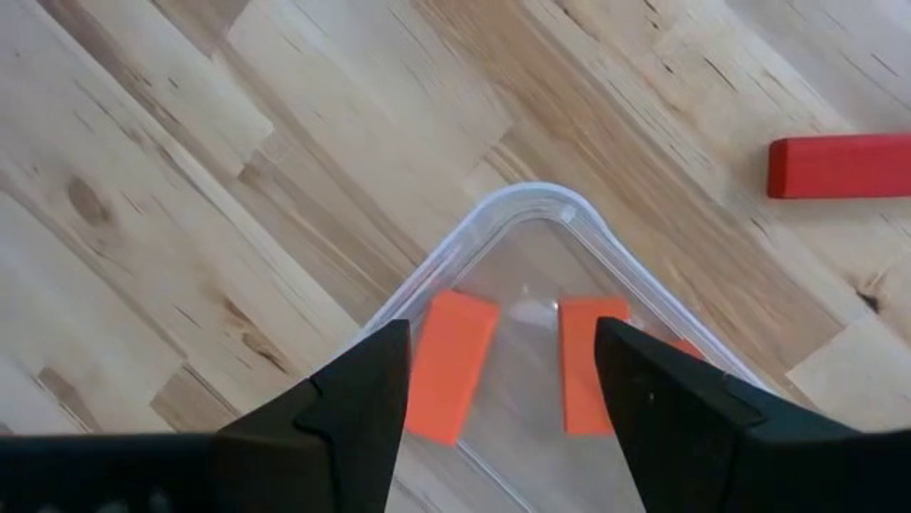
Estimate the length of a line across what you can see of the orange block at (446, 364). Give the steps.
Physical size ≈ 6.6 cm
Endpoints: (423, 435), (469, 296)
Apparent size = √((469 - 423)² + (435 - 296)²) = 146 px
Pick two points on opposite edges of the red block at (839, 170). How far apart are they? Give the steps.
Physical size ≈ 2.4 cm
Endpoints: (839, 136), (839, 197)
Apparent size = 197 - 136 = 61 px
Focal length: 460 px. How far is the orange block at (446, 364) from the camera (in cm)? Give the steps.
Depth = focal length × physical size / apparent size = 460 × 6.6 / 146 = 20.8 cm
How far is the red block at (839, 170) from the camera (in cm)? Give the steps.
Depth = focal length × physical size / apparent size = 460 × 2.4 / 61 = 18.1 cm
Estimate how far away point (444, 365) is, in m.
0.20
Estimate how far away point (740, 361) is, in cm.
21.4
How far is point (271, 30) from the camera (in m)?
0.23
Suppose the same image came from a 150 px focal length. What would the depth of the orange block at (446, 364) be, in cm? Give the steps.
Depth = focal length × physical size / apparent size = 150 × 6.6 / 146 = 6.8 cm
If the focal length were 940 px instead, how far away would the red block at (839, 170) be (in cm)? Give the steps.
Depth = focal length × physical size / apparent size = 940 × 2.4 / 61 = 37.0 cm
